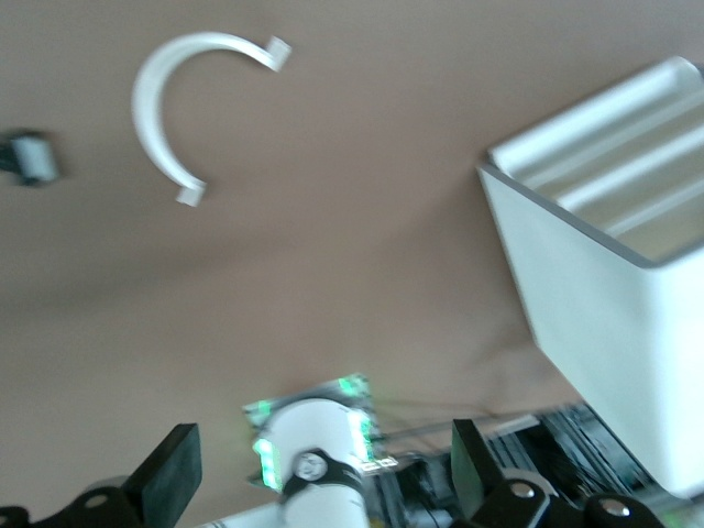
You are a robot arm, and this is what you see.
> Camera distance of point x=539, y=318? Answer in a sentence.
It's 62.5 centimeters away.
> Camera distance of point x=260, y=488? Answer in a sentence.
It's 76.6 centimeters away.
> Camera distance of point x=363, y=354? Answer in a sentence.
It's 65.9 centimeters away.
